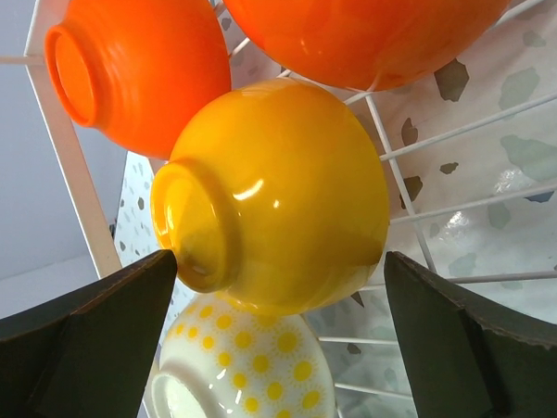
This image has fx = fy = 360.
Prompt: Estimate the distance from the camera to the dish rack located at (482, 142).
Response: Approx. 156 millimeters.

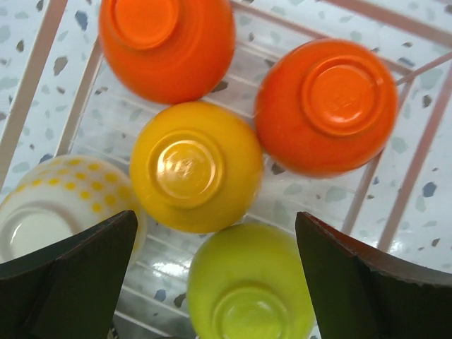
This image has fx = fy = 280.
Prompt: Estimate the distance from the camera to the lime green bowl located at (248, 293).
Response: Approx. 178 millimeters.

